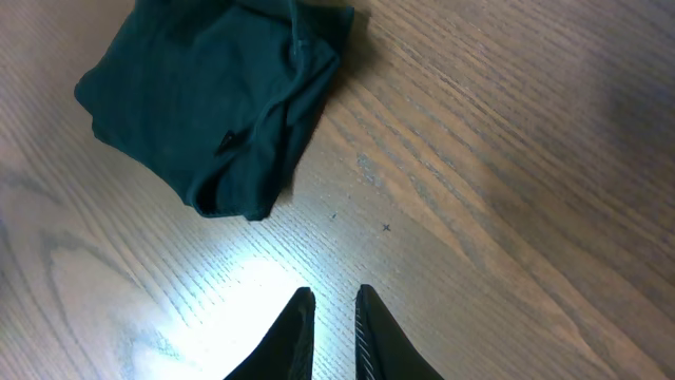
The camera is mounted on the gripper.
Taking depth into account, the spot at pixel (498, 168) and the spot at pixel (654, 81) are 11 cm apart.
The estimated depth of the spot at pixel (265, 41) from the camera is 25 cm.
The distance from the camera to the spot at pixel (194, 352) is 26 cm.
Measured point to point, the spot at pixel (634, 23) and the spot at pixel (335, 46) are 20 cm apart.
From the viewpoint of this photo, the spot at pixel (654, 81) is 22 cm away.
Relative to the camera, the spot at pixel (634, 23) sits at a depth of 22 cm.
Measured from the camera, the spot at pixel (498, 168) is 23 cm away.
